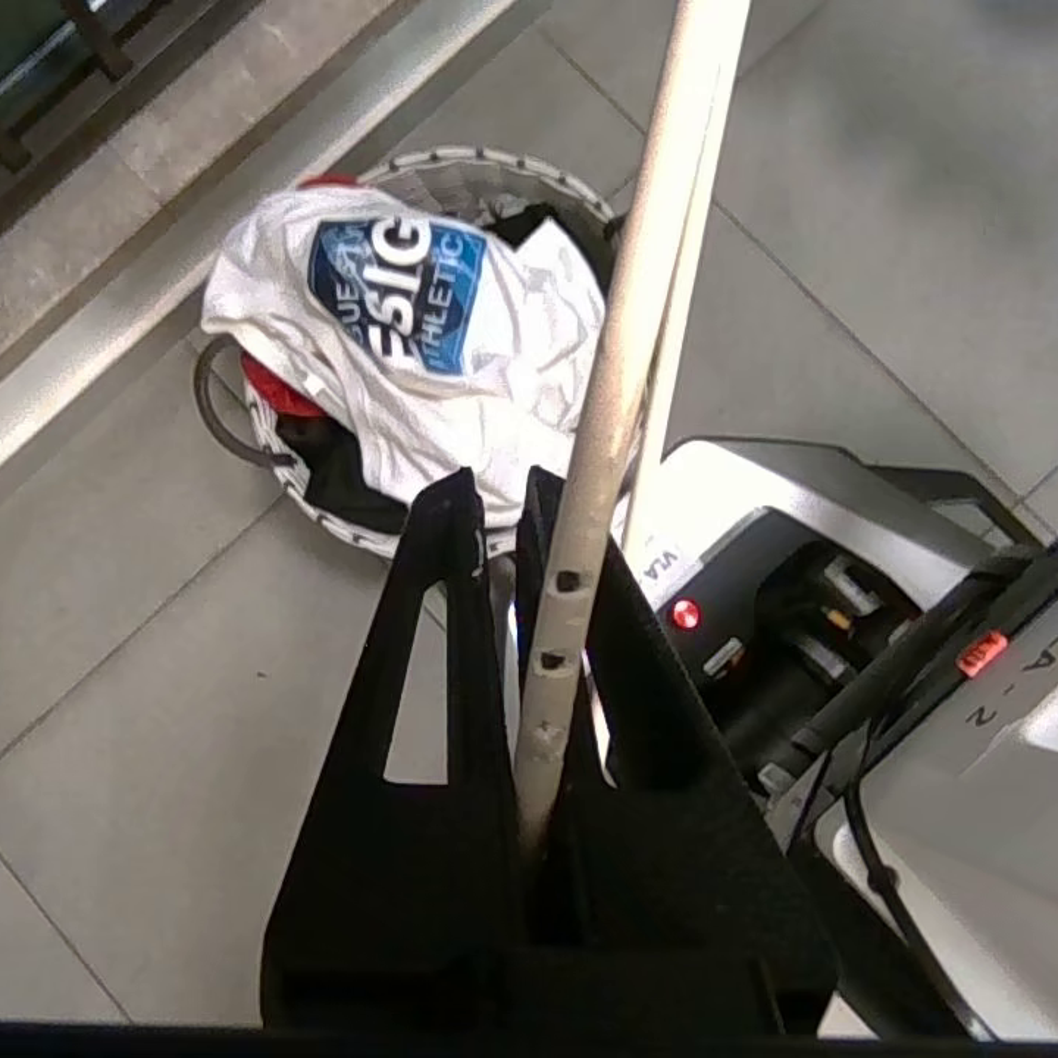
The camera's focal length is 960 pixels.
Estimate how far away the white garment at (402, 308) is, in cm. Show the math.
Real size ≈ 22.2 cm
Endpoints: (363, 475), (425, 213)
Size in pixels = √((425 − 363)² + (475 − 213)²) = 269 px
Depth = focal length × real size / size in pixels = 960 × 22.2 / 269 = 79.2 cm
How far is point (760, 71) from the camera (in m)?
1.201
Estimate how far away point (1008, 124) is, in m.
1.169
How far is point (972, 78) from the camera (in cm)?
117.9
